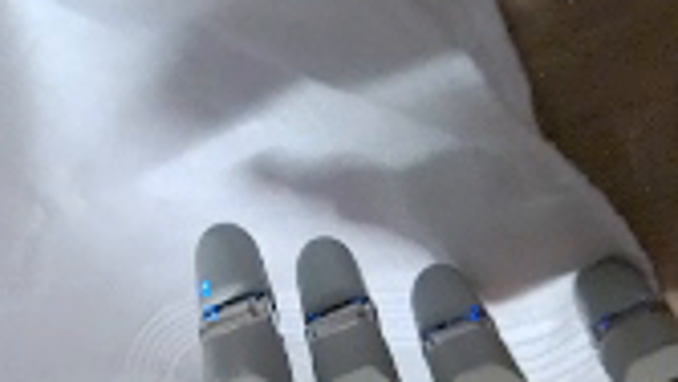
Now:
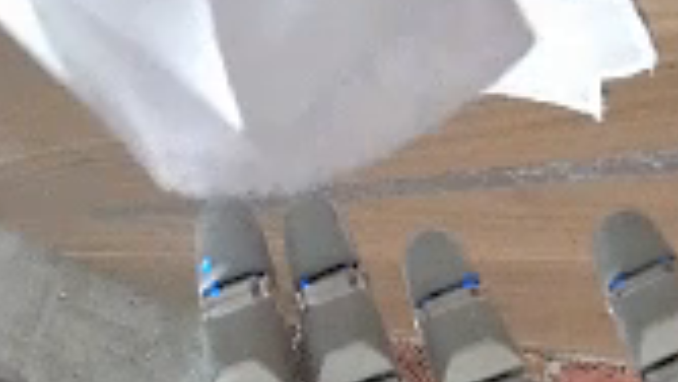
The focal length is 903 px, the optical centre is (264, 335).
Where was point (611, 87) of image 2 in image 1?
out of view
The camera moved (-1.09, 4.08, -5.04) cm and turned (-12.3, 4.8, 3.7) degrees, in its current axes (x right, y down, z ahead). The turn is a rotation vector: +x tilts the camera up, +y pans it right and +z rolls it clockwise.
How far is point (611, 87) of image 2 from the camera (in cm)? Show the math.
In image 1: out of view, so can't triangulate
Depth by eye ~ 29.8 cm
